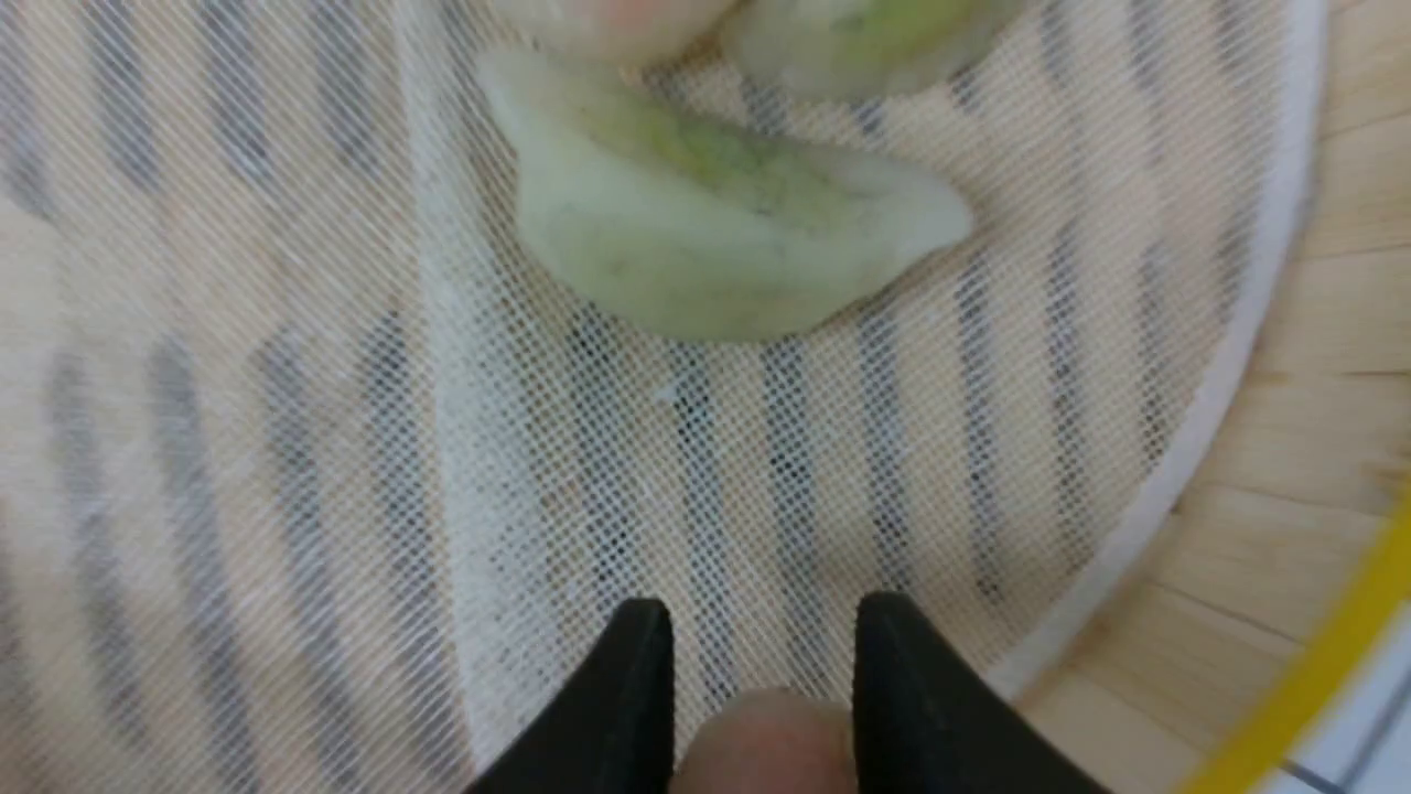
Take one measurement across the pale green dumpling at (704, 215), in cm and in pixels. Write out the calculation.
True size ≈ 3.1 cm
Edges: (668, 336), (731, 126)
Size in the image = sqrt((731 - 668)^2 + (336 - 126)^2) = 219 px
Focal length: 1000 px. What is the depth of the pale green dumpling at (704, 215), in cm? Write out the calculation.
Depth = focal length * true size / size in the image = 1000 * 3.1 / 219 = 14.2 cm
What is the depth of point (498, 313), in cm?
14.1
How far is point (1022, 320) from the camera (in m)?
0.15
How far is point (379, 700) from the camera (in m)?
0.14
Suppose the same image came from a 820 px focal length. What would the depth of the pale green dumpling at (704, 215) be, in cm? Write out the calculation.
Depth = focal length * true size / size in the image = 820 * 3.1 / 219 = 11.6 cm
